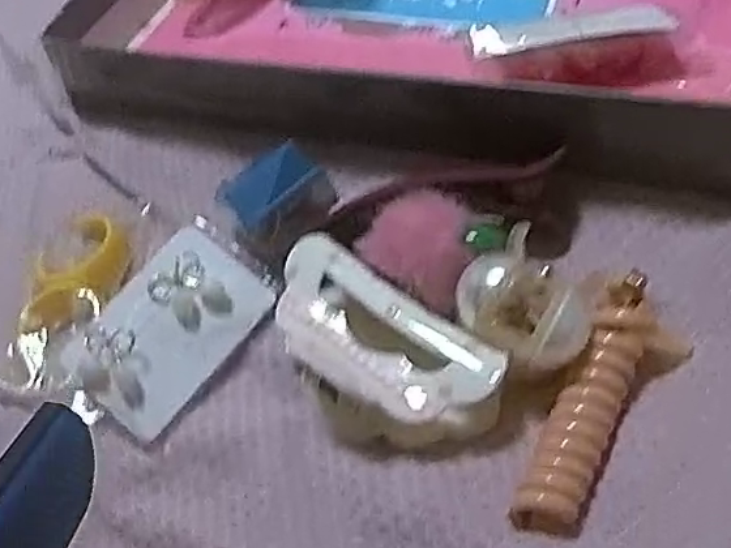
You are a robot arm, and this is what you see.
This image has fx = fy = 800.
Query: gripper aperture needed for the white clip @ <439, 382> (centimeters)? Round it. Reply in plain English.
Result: To grasp the white clip @ <439, 382>, the gripper must open about 3 cm.
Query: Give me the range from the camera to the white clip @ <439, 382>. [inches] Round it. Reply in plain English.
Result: The camera sees the white clip @ <439, 382> at a depth of 8 in.
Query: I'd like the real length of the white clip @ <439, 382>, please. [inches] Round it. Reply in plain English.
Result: The overall length of the white clip @ <439, 382> works out to 3 in.
